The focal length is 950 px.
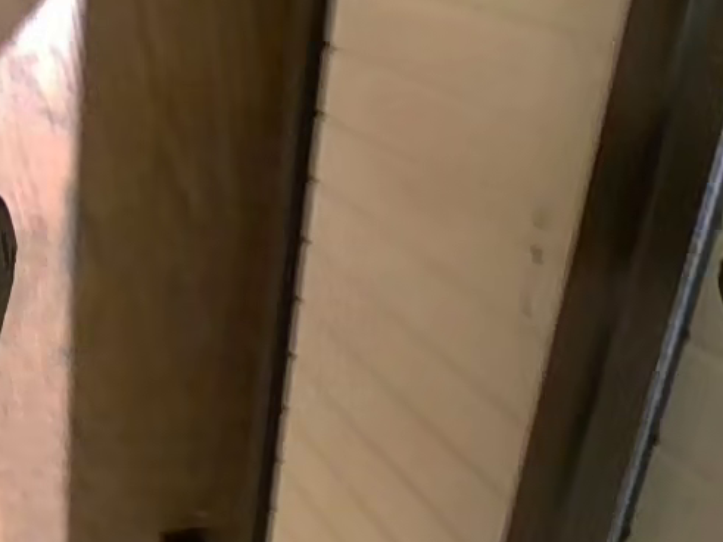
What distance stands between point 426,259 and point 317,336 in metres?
0.074

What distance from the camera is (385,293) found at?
0.872 feet

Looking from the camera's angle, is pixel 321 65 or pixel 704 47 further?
pixel 321 65

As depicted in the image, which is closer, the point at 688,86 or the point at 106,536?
the point at 688,86

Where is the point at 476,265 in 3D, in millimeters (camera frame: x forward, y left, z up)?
(223, -26, 1)

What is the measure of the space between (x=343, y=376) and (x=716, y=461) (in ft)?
0.455

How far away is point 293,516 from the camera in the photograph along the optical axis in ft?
1.097

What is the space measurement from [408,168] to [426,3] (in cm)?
4.1

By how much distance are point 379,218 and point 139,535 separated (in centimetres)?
27.9

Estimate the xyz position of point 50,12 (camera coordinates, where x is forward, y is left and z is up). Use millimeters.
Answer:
(360, 120, 99)

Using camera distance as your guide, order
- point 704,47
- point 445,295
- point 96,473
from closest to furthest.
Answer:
point 704,47 → point 445,295 → point 96,473

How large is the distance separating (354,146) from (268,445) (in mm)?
131

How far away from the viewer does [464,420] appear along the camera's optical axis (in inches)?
9.09

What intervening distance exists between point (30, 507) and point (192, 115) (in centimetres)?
19.8

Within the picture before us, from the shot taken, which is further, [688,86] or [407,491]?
[407,491]

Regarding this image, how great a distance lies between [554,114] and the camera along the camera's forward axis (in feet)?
0.646

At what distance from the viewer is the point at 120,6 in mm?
372

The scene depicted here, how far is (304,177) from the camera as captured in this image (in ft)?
1.029

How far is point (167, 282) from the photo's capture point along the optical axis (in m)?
0.427

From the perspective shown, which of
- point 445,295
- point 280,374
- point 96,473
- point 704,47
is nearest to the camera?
point 704,47

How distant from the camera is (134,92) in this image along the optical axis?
0.387 meters

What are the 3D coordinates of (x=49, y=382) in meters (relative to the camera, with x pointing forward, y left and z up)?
(0.417, 0.140, -0.050)

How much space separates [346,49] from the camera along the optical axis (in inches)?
11.09
